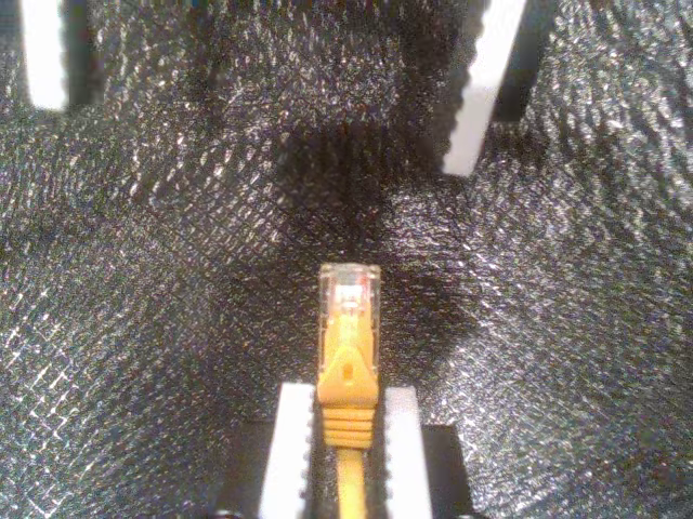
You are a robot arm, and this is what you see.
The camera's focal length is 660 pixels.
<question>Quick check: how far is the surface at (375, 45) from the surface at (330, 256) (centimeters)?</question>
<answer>approx. 11.4 centimeters</answer>
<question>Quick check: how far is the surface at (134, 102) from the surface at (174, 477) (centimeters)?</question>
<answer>approx. 20.1 centimeters</answer>
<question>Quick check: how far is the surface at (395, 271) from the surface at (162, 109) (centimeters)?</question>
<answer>approx. 15.2 centimeters</answer>
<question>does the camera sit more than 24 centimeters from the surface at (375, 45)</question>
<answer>yes</answer>
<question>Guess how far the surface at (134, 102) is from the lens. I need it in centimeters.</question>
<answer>approx. 35.7 centimeters</answer>
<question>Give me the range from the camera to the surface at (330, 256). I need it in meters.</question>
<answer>approx. 0.350 meters</answer>
